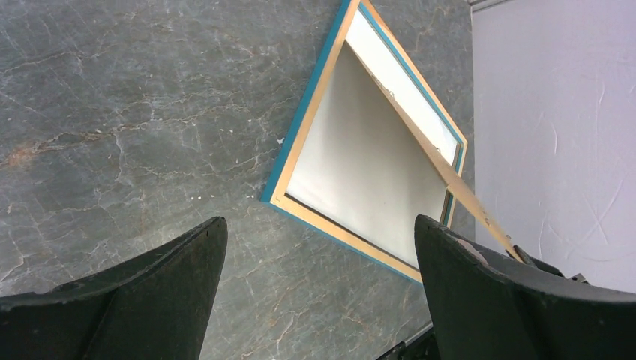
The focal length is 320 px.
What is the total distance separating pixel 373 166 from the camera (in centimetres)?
51.6

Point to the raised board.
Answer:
(450,176)

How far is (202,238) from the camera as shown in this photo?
11.8cm

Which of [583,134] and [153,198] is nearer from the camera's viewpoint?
[153,198]

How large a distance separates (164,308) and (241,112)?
287mm

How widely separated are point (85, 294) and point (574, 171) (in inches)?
34.29

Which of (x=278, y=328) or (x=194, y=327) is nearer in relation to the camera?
(x=194, y=327)

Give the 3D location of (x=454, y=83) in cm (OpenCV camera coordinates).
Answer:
(29.6, -21.8, 72.4)

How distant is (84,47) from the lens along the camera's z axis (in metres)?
0.25

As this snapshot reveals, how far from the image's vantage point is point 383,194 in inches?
21.03

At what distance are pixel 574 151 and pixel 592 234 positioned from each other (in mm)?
181

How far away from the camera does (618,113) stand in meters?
0.65

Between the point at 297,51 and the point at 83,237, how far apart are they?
30.0 cm

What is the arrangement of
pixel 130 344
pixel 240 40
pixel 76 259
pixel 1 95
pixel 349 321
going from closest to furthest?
1. pixel 130 344
2. pixel 1 95
3. pixel 76 259
4. pixel 240 40
5. pixel 349 321

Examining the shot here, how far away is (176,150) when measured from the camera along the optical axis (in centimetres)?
30.4

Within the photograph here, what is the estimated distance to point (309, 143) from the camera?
0.42 m

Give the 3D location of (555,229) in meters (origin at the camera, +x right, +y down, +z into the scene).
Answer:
(0.526, 0.109, 0.728)

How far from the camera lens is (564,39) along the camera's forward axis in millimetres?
700
